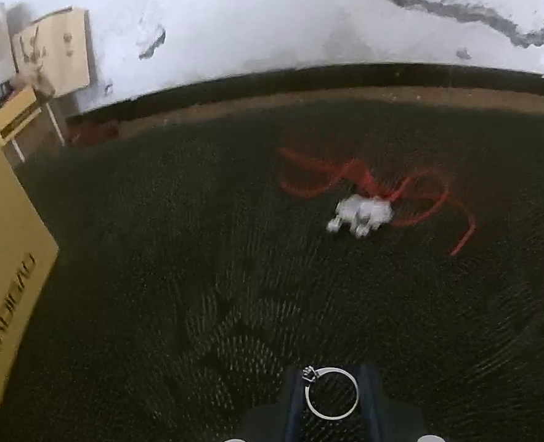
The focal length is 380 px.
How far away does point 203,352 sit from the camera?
17.0cm

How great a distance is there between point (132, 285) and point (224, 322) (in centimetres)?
6.8

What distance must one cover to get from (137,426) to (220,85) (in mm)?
1496

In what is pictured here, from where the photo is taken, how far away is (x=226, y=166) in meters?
0.287

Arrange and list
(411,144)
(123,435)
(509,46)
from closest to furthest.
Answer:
(123,435)
(411,144)
(509,46)

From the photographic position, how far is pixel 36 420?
0.152 m

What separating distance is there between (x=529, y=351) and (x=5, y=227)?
295mm

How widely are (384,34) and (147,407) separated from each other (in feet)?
4.871

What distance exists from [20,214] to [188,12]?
1354mm

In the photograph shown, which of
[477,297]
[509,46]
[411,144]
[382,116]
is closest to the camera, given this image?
[477,297]

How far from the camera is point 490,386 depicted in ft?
0.428

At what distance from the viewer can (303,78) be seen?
144.4cm

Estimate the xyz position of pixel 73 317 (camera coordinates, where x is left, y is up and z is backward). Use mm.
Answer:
(122, -52, -200)

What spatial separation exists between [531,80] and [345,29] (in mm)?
839

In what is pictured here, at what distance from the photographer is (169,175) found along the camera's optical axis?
0.293 m

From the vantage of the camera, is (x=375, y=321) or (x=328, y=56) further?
(x=328, y=56)

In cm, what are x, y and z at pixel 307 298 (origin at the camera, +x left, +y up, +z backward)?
(-1.7, -3.8, -18.3)

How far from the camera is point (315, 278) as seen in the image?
192 mm

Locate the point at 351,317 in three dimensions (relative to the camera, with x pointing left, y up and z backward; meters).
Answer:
(-0.037, -0.045, -0.171)

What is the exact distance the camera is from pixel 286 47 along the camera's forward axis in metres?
1.371

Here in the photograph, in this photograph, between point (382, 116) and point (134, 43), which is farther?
point (134, 43)

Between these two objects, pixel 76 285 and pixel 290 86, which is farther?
pixel 290 86

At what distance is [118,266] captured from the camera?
226 mm
